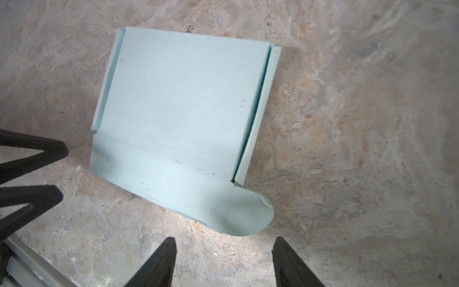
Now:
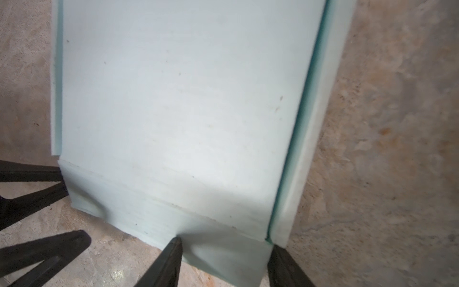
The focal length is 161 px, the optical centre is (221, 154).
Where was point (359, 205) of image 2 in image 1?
[294, 163]
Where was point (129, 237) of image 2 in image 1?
[136, 197]
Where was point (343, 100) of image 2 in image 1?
[285, 96]
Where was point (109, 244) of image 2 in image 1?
[119, 203]
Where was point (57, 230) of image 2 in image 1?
[75, 196]
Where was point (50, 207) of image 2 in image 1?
[70, 178]
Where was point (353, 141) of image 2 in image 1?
[291, 122]
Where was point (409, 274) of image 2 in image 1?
[322, 205]
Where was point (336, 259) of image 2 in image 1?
[279, 200]
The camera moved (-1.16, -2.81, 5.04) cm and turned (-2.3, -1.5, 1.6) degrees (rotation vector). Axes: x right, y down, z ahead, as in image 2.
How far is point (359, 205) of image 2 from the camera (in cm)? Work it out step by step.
Same point in image 1: (294, 163)
Lens distortion: small
Without the rotation = (294, 163) rotated by (2.3, 1.5, -1.6) degrees = (299, 154)
Parallax in x = 299 - 359 = -60 px
Pixels from centre = 299 - 221 = 78 px
Depth = (focal length * move right - pixels from centre * move ahead) / parallax = (161 * (-1.16) - 78 * 5.04) / (-60) = (-186.76 - 393.12) / (-60) = -579.88 / (-60) = 9.7 cm
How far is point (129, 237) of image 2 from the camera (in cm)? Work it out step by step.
Same point in image 1: (136, 197)
Lens distortion: small, but non-square pixels can throw off triangulation
Depth ~ 14.6 cm
